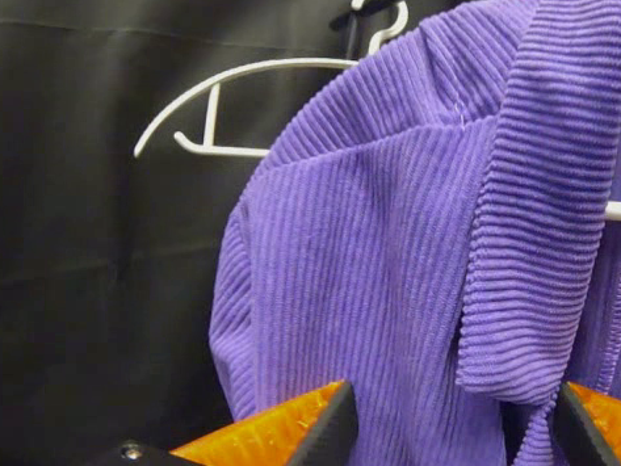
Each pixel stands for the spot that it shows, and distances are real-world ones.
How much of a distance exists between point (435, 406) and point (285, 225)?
0.086 metres

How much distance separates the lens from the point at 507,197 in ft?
0.343

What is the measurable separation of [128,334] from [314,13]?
0.753 metres

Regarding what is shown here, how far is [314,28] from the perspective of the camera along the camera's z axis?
755 mm

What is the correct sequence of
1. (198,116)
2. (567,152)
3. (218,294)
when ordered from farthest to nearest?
(198,116)
(218,294)
(567,152)

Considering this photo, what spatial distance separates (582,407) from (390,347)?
69 millimetres

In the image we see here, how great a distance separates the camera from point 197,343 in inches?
28.43

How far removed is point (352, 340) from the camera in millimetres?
145

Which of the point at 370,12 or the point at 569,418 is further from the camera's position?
the point at 370,12

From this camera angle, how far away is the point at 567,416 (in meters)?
0.106

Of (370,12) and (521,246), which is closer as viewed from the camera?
(521,246)

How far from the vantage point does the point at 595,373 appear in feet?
0.448

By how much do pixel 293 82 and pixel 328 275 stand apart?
681mm

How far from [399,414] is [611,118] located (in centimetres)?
13.3

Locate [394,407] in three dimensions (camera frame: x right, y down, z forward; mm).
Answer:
(25, 74, 142)

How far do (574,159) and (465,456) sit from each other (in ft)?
0.405

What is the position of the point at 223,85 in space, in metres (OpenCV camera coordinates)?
(-0.166, -0.273, 0.678)

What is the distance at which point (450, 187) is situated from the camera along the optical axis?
0.117 meters

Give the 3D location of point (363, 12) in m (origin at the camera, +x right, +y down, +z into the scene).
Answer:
(0.035, -0.238, 0.351)

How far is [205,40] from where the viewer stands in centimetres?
64.5

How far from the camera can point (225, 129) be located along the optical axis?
2.267 feet

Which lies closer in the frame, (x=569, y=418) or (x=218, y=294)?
(x=569, y=418)

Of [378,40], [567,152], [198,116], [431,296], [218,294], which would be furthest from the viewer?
[198,116]
